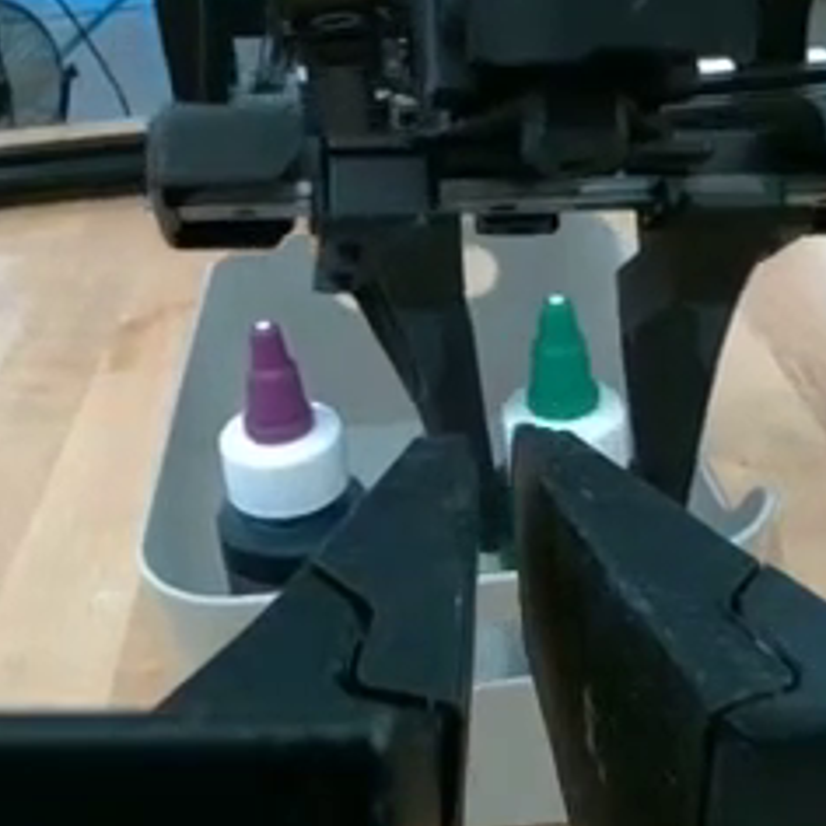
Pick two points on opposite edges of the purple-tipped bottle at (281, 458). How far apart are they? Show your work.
Real size: about 2.7 cm
Edge pixels: (222, 458), (344, 458)
Size in the image = 344 - 222 = 122 px
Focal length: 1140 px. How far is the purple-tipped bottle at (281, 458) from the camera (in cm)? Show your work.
Depth = focal length * real size / size in the image = 1140 * 2.7 / 122 = 25.2 cm
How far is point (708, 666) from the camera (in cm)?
6.2
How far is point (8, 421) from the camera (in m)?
0.471
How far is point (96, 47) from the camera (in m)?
3.538
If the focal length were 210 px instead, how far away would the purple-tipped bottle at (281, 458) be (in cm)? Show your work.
Depth = focal length * real size / size in the image = 210 * 2.7 / 122 = 4.6 cm
